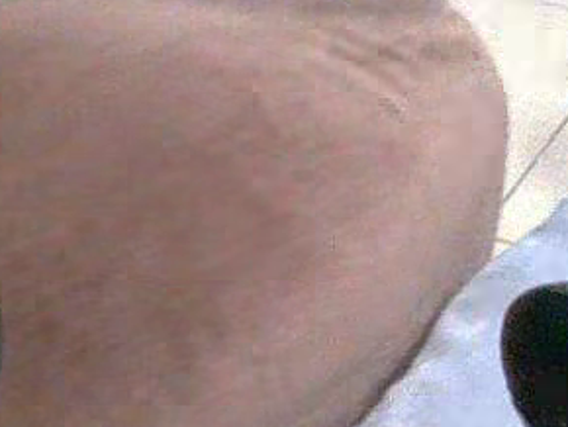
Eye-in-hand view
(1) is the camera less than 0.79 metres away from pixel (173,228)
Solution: Yes.
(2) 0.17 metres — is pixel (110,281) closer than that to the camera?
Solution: No.
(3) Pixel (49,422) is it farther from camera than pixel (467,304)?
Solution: No.
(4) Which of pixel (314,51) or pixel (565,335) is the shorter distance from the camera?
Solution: Should be pixel (565,335).
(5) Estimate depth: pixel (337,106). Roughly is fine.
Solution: Around 0.42 metres.
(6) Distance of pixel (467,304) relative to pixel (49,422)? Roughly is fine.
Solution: roughly 0.19 metres
